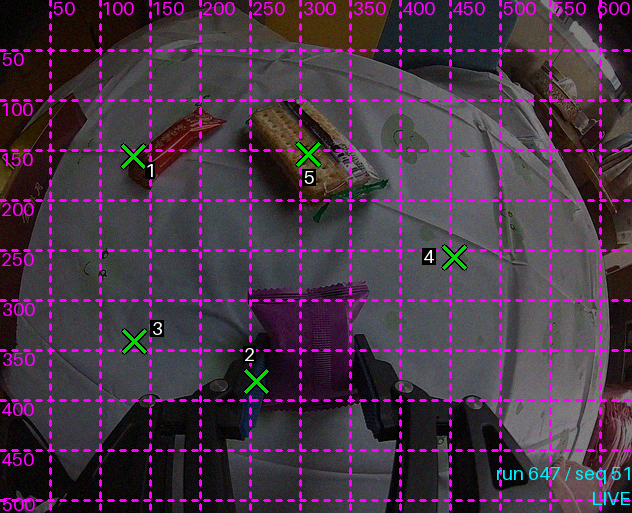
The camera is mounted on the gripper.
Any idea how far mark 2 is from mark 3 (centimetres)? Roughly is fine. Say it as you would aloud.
Nine centimetres
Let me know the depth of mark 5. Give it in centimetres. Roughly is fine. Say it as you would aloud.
Fourteen centimetres
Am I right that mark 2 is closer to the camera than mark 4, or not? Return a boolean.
True
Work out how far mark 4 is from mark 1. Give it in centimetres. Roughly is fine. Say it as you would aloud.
Twenty-six centimetres
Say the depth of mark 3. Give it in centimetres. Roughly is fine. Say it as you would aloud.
Eleven centimetres
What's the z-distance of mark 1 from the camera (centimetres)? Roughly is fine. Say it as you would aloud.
Fourteen centimetres
